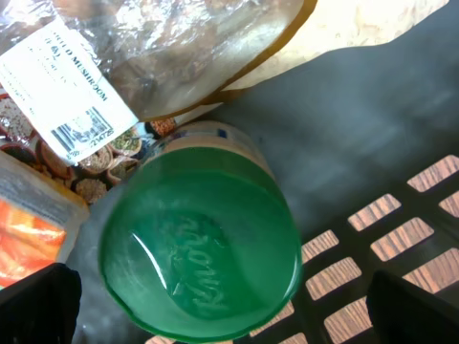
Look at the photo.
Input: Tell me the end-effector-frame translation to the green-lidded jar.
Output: 5 mm to the left, 12 mm up, 1 mm back
